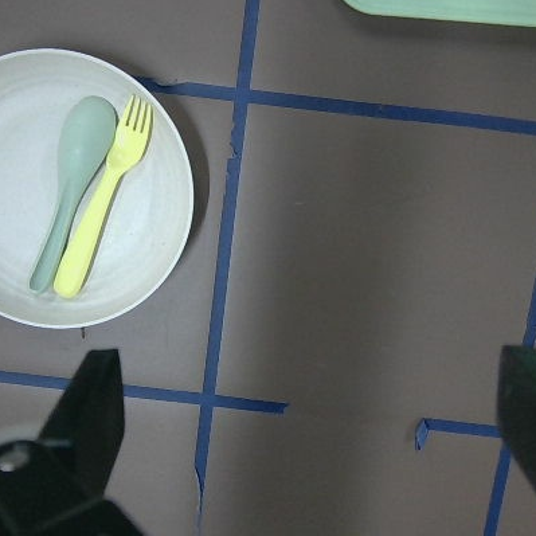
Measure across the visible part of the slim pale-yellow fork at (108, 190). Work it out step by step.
Actual size ≈ 15.5 cm
Opposite edges: (64, 296), (146, 102)
Apparent size = √((146 − 64)² + (296 − 102)²) = 211 px
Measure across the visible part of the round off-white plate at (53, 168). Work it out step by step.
Actual size ≈ 19.6 cm
Opposite edges: (53, 50), (53, 327)
Apparent size = 327 − 50 = 277 px
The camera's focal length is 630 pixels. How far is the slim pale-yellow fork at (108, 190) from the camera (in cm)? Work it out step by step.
Distance from the camera = focal length × actual size / apparent size = 630 × 15.5 / 211 = 46.3 cm
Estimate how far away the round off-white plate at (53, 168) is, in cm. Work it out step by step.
Distance from the camera = focal length × actual size / apparent size = 630 × 19.6 / 277 = 44.6 cm
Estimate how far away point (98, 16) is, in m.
0.446
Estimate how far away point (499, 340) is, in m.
0.479
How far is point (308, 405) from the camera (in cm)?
49.1
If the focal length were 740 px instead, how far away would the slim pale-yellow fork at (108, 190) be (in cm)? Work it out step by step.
Distance from the camera = focal length × actual size / apparent size = 740 × 15.5 / 211 = 54.4 cm
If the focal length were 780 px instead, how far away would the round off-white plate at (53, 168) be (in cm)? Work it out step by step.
Distance from the camera = focal length × actual size / apparent size = 780 × 19.6 / 277 = 55.2 cm
